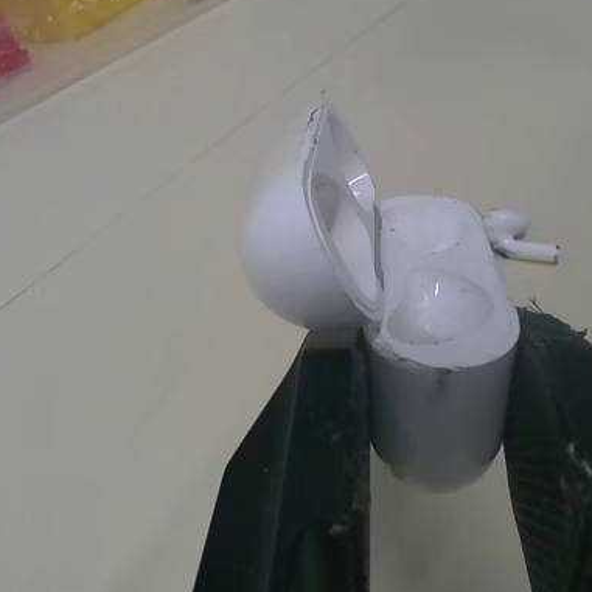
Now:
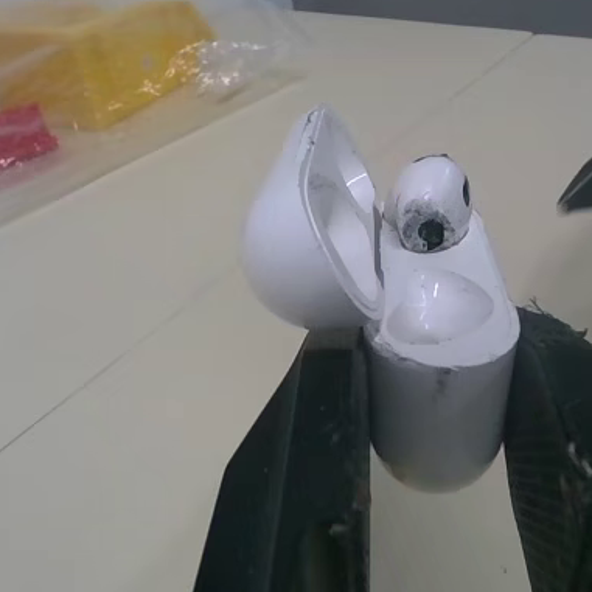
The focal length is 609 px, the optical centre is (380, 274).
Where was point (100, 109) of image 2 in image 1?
[65, 13]
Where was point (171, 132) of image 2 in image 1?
[141, 34]
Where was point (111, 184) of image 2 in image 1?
[80, 90]
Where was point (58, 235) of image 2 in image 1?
[29, 144]
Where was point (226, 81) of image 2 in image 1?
out of view
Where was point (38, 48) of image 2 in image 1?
out of view
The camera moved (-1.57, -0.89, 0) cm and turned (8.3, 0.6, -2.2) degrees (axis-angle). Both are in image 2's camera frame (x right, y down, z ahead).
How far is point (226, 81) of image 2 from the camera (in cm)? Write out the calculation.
In image 1: out of view, so can't triangulate
Depth by eye ≈ 52.8 cm
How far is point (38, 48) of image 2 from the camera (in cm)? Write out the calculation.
In image 1: out of view, so can't triangulate
Depth by eye ≈ 47.8 cm
